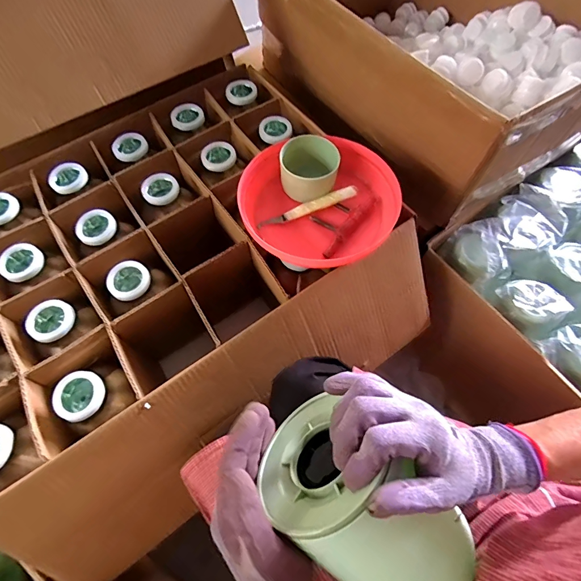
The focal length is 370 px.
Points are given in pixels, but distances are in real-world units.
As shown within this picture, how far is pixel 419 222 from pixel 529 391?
14.22 inches

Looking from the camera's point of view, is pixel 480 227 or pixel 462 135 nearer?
pixel 462 135

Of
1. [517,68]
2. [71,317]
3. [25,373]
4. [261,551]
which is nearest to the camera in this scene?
[261,551]

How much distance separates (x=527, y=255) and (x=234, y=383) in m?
0.611

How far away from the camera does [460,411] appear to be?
753 millimetres

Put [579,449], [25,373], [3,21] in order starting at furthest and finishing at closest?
[3,21] → [25,373] → [579,449]

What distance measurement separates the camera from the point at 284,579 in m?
0.266

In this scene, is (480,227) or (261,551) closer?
(261,551)

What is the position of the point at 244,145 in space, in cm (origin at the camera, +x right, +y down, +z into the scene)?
(-8.2, -25.6, 65.7)

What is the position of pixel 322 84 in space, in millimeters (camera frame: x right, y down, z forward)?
(64, -412, 746)

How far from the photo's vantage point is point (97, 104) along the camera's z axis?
24.19 inches

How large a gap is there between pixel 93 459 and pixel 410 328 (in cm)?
50.8

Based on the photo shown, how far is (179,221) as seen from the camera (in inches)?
23.06

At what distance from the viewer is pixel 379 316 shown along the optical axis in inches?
23.70

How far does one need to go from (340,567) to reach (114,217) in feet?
1.764

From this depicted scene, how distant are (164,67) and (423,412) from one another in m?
0.687

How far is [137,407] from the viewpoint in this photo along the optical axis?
1.437ft

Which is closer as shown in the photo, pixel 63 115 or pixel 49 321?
pixel 49 321

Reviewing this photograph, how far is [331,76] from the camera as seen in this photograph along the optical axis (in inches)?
27.93

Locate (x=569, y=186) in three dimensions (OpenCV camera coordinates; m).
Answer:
(0.584, -0.217, 0.778)

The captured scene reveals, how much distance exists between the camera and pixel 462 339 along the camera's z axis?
711 millimetres

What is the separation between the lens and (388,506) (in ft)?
0.798

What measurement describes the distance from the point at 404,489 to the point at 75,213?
0.600 meters
